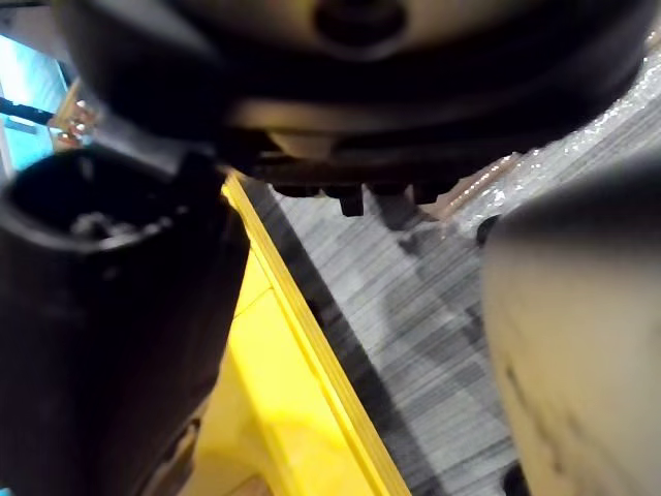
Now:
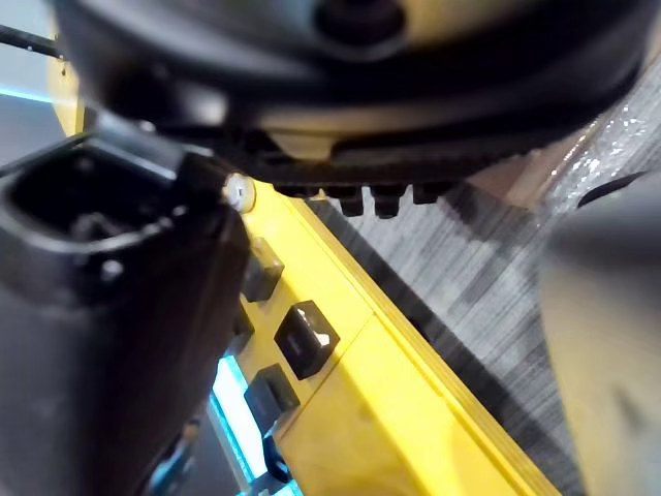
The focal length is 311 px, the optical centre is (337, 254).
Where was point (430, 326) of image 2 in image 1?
[327, 311]
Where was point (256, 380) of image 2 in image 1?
hidden
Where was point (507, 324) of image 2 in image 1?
[396, 322]
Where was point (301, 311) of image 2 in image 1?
hidden
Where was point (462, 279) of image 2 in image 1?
[368, 272]
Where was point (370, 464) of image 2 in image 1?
[235, 438]
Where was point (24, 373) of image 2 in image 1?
on the gripper
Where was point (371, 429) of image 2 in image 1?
[243, 403]
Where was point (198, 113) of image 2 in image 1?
moved
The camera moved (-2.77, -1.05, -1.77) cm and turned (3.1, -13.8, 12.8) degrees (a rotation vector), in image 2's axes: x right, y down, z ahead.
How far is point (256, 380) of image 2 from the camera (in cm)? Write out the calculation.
In image 1: hidden, so can't triangulate
Depth ≈ 70.7 cm
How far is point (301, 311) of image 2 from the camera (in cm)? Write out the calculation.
In image 1: hidden, so can't triangulate
Depth ≈ 60.3 cm
